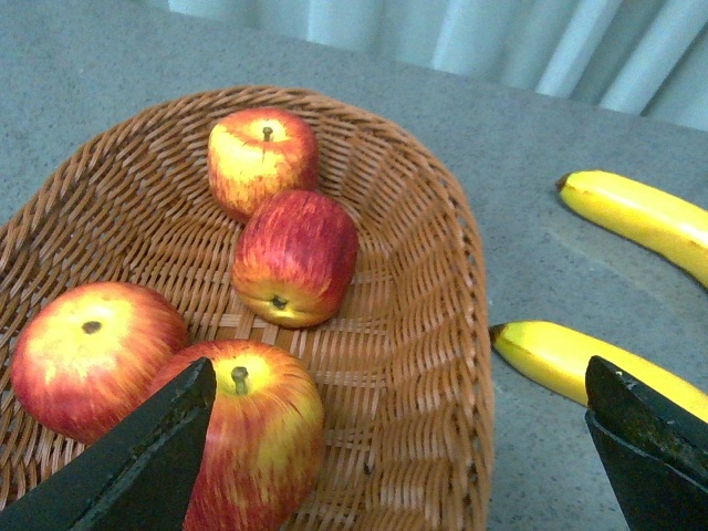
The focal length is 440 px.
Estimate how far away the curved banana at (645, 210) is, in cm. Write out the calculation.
True span ≈ 4.2 cm
Edges: (630, 238), (658, 189)
Span in pixels = √((658 − 630)² + (238 − 189)²) = 56 px
Depth = focal length × true span / span in pixels = 440 × 4.2 / 56 = 33.0 cm
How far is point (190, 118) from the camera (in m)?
0.291
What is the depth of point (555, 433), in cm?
25.3
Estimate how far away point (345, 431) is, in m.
0.228
